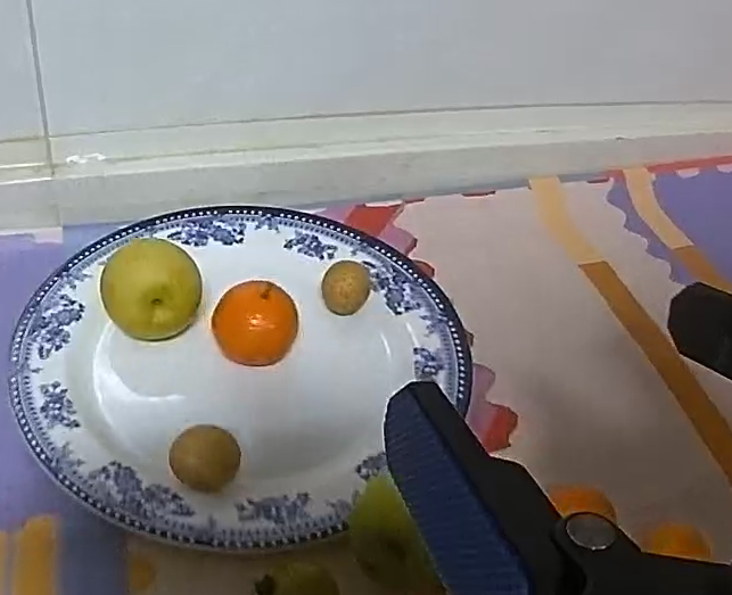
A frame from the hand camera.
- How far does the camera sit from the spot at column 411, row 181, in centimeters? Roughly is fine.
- 44 cm.
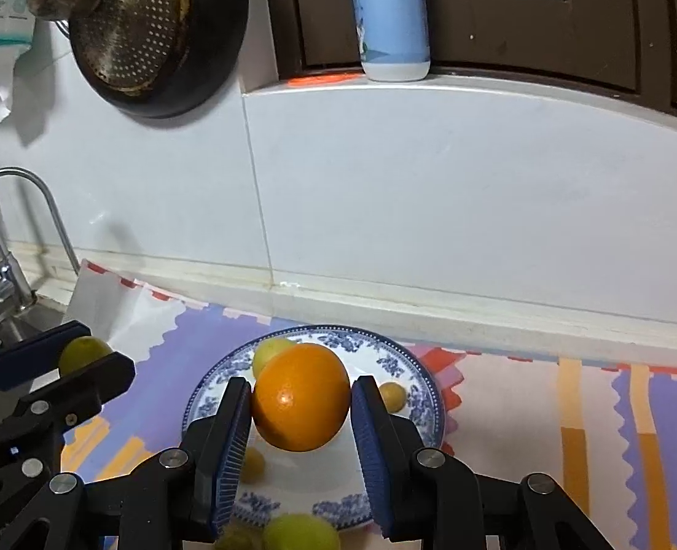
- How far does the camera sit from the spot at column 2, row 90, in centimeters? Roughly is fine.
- 30 cm.
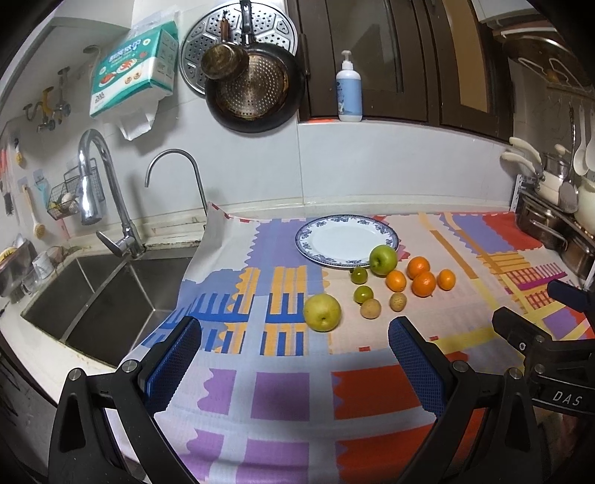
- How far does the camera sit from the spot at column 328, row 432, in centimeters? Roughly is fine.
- 17 cm.
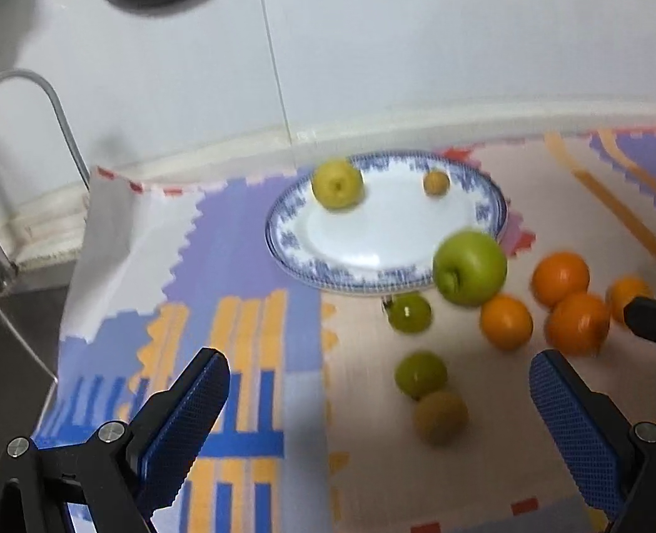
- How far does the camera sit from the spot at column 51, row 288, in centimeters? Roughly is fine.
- 42 cm.
